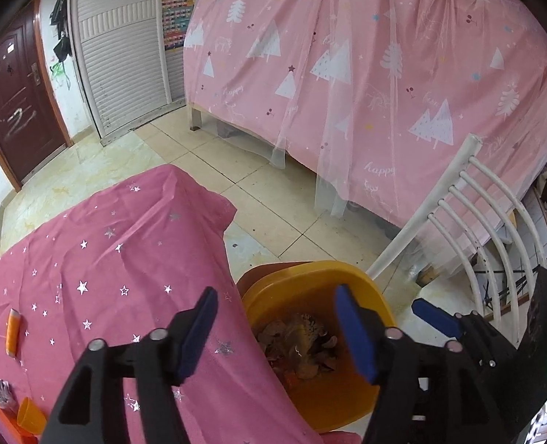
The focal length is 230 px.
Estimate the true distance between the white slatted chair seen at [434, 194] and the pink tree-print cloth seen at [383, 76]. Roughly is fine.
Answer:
67cm.
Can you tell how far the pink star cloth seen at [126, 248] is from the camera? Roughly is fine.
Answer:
18cm.
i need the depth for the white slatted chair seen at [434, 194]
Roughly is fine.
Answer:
33cm.
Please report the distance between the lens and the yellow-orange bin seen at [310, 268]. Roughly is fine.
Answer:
31cm.
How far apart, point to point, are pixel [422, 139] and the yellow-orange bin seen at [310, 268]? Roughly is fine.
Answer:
85cm.
